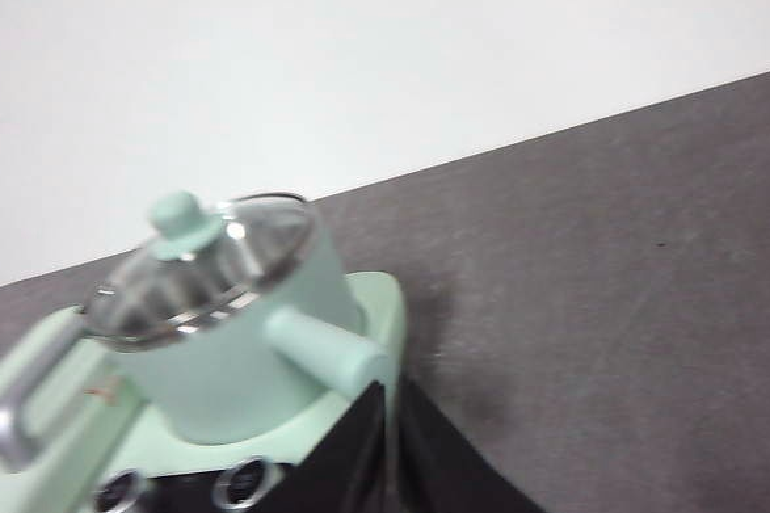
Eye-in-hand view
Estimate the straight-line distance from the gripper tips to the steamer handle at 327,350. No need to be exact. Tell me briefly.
roughly 7 inches
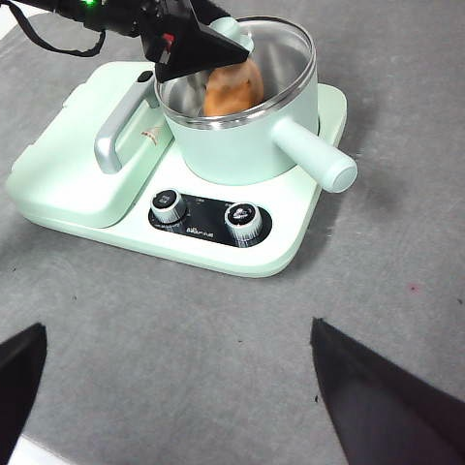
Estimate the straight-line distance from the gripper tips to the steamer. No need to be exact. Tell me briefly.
roughly 12 inches
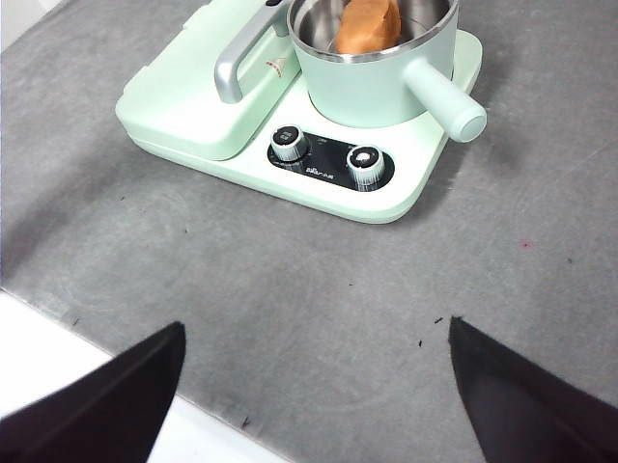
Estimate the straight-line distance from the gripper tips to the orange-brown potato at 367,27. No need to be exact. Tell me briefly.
roughly 14 inches
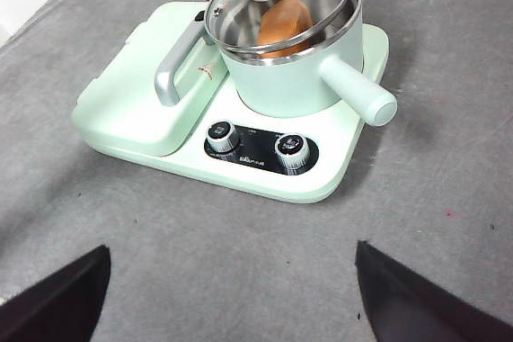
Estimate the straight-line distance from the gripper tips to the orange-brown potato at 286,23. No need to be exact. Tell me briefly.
roughly 14 inches
